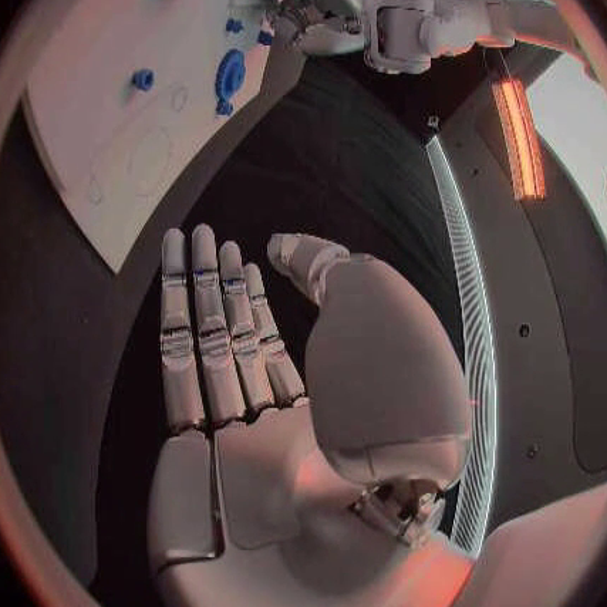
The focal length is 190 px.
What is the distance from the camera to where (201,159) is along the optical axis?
268 millimetres

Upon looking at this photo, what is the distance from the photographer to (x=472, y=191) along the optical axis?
56.61 inches

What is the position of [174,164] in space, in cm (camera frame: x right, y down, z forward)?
(-16.6, -13.9, 18.5)

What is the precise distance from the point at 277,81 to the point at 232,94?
1.042 feet

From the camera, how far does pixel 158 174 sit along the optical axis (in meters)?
0.163

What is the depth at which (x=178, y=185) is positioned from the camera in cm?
23.6

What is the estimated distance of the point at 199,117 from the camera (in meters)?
0.184

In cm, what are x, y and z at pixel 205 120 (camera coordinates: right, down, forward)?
(-14.1, -20.4, 20.0)

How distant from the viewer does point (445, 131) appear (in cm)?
178.5

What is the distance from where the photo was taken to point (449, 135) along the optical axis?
1.723 m

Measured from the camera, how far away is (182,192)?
25.6 centimetres

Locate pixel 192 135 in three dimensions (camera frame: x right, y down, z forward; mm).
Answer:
(-150, -177, 192)

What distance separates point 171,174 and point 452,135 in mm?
3087

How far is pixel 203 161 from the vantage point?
0.278 m
